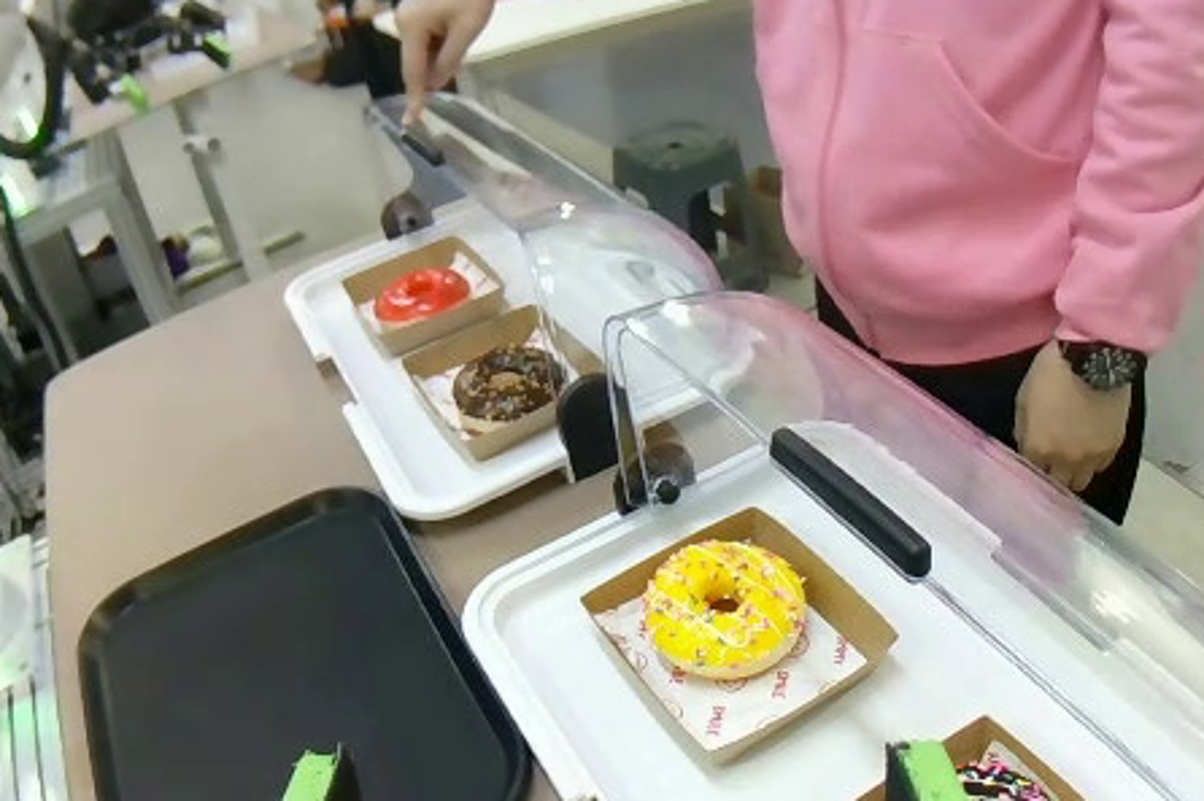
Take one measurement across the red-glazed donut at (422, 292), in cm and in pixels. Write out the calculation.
Actual span ≈ 8.3 cm
Edge pixels: (376, 309), (466, 279)
Apparent span = √((466 − 376)² + (309 − 279)²) = 95 px
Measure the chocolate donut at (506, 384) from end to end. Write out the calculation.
Actual span ≈ 8.4 cm
Edge pixels: (461, 406), (555, 359)
Apparent span = √((555 − 461)² + (406 − 359)²) = 105 px
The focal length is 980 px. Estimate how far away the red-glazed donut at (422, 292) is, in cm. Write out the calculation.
Distance from the camera = focal length × actual span ÷ apparent span = 980 × 8.3 ÷ 95 = 85.6 cm
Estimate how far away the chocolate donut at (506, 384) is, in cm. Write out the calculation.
Distance from the camera = focal length × actual span ÷ apparent span = 980 × 8.4 ÷ 105 = 78.4 cm
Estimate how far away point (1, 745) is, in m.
0.60
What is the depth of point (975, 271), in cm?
62.4
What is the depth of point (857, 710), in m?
0.51
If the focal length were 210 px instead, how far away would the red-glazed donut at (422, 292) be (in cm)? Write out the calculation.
Distance from the camera = focal length × actual span ÷ apparent span = 210 × 8.3 ÷ 95 = 18.3 cm
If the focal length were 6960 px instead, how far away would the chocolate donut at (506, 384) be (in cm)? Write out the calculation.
Distance from the camera = focal length × actual span ÷ apparent span = 6960 × 8.4 ÷ 105 = 556.8 cm
